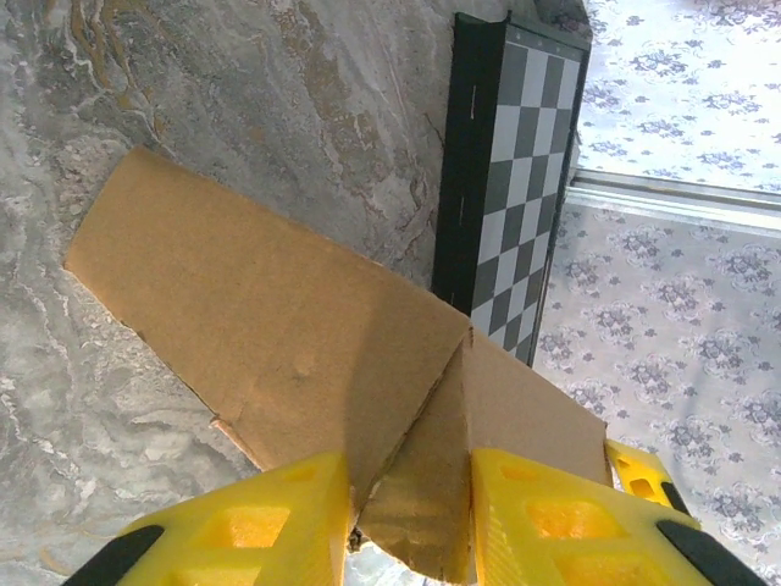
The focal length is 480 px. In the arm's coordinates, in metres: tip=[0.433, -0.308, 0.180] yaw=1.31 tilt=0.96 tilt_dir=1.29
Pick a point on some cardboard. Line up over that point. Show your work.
Cardboard: pixel (313, 350)
Where the gripper would land: (392, 468)
Offset right in the picture ≈ 0.010 m, after correcting for the viewing angle (in raw pixels, the point is left of the landing spot)
Offset up in the picture ≈ 0.012 m
Picture right, in the arm's axes = (cos(yaw), sin(yaw)) = (cos(1.31), sin(1.31)) = (0.258, 0.966)
Picture up, in the arm's axes = (-sin(yaw), cos(yaw)) = (-0.966, 0.258)
Move = offset right × picture right + offset up × picture up = 0.010 × (0.258, 0.966) + 0.012 × (-0.966, 0.258) = (-0.009, 0.013) m
Target = tip + move = (0.433, -0.308) + (-0.009, 0.013) = (0.424, -0.295) m
Distance to move = √((-0.009)² + 0.013²) = 0.016 m
Lined up before the move (within 0.02 m)? 0.016 < 0.02, so yes
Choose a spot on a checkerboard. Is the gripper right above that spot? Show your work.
Checkerboard: pixel (530, 119)
Where the gripper would land: (392, 468)
Offset right in the picture ≈ 0.337 m
Offset up in the picture ≈ 0.027 m
Picture right, in the arm's axes = (cos(yaw), sin(yaw)) = (cos(1.31), sin(1.31)) = (0.258, 0.966)
Picture up, in the arm's axes = (-sin(yaw), cos(yaw)) = (-0.966, 0.258)
Move = offset right × picture right + offset up × picture up = 0.337 × (0.258, 0.966) + 0.027 × (-0.966, 0.258) = (0.061, 0.333) m
Target = tip + move = (0.433, -0.308) + (0.061, 0.333) = (0.494, 0.025) m
Distance to move = √(0.061² + 0.333²) = 0.339 m
Lined up (within 0.02 m)? 0.339 ≥ 0.02, so no
